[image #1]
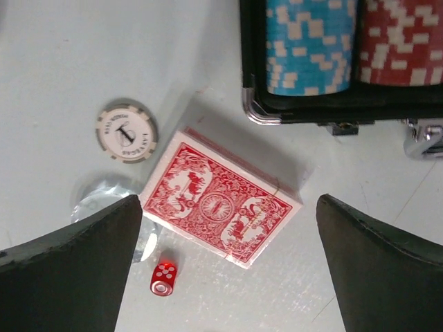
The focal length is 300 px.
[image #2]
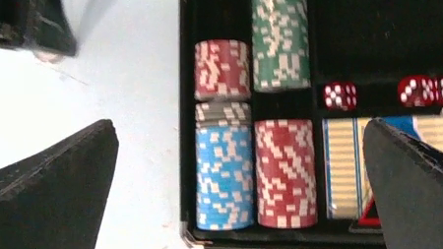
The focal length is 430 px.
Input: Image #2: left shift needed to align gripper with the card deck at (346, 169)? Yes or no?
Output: No
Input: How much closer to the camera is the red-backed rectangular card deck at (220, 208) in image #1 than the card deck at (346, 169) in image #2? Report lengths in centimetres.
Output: 9.0
